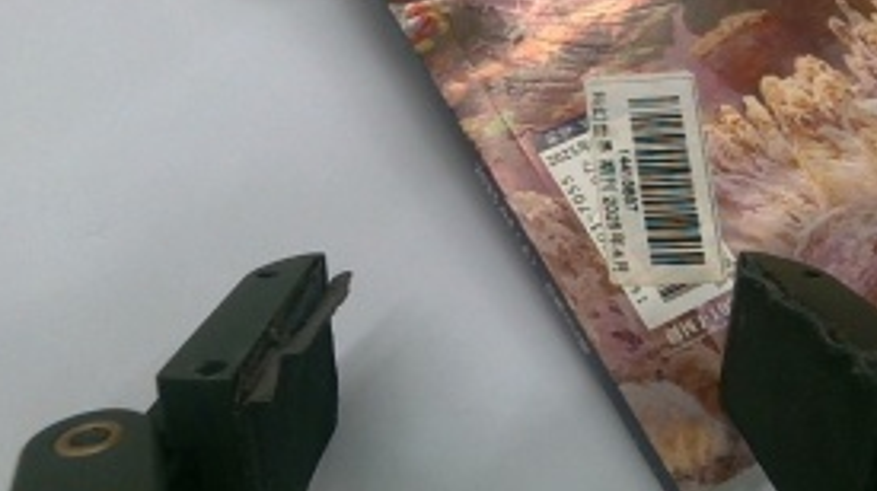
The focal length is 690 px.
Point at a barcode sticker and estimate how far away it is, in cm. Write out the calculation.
Pixel: (658, 173)
Edges: (602, 187), (710, 173)
Size in pixels = √((710 - 602)² + (187 - 173)²) = 109 px
Real size ≈ 1.7 cm
Depth = focal length · real size / size in pixels = 690 · 1.7 / 109 = 10.8 cm
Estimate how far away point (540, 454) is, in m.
0.107
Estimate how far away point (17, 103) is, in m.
0.134
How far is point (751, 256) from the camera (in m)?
0.092
